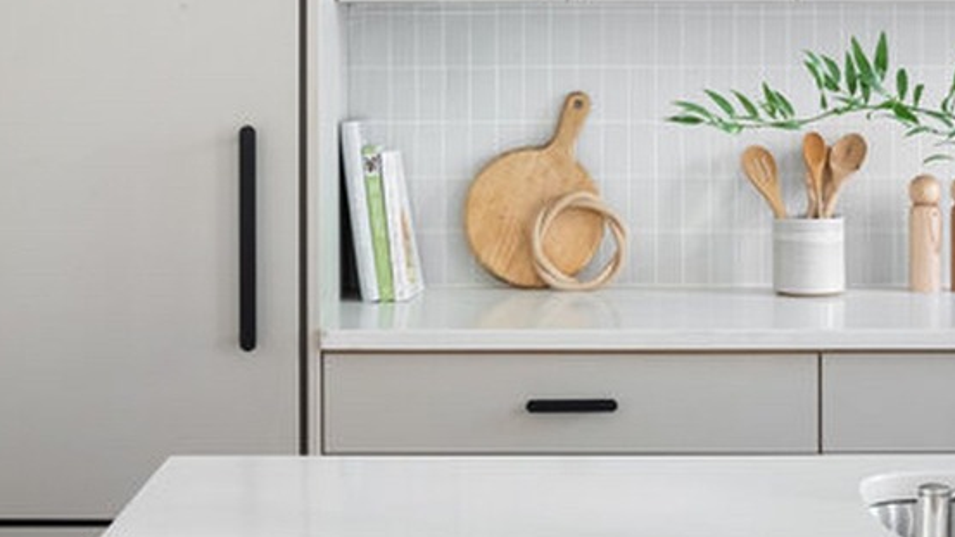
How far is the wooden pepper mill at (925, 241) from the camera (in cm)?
373.0
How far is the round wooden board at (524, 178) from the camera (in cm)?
384.4
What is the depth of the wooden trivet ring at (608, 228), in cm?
376.8
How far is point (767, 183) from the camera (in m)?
3.840
